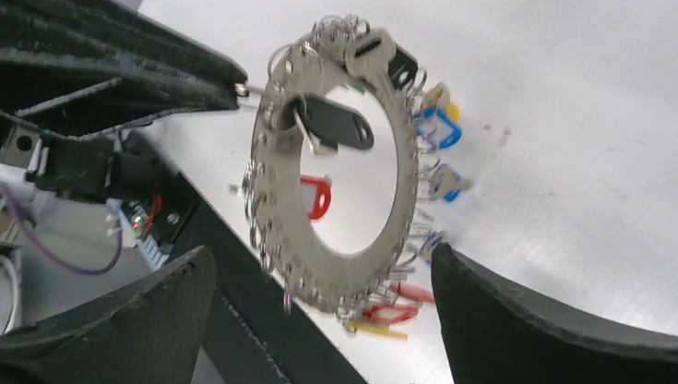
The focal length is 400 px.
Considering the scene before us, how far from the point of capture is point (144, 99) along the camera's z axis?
13.0 cm

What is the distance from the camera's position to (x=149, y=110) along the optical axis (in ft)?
0.448

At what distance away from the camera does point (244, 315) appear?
1.371 feet

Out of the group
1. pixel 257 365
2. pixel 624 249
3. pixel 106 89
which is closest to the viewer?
pixel 106 89

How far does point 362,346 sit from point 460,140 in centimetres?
19.5

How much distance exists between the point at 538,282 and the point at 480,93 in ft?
0.511

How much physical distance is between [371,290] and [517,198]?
0.561ft

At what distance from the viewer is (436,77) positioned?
356 mm

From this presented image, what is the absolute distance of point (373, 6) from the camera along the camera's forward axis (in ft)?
1.329

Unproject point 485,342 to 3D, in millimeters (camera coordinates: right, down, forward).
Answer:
(36, 37, 98)

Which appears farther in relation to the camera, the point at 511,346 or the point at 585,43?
the point at 585,43

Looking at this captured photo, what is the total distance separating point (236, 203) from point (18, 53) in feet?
1.164

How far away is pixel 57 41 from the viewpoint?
10.8 cm

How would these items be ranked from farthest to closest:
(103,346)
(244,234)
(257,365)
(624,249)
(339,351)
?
(244,234), (257,365), (339,351), (624,249), (103,346)

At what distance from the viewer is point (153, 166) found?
517 millimetres

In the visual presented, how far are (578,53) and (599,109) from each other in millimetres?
47

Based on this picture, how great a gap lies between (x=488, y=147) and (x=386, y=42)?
172 mm

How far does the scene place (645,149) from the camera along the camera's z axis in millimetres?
270

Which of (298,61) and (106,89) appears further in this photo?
(298,61)

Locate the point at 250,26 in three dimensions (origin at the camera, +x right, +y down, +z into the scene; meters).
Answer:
(-0.110, -0.205, 0.495)

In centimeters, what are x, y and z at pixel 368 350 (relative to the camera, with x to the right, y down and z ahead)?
(2.5, 13.8, 34.2)

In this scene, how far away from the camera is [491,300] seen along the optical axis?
0.095 meters

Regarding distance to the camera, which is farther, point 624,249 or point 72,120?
point 624,249
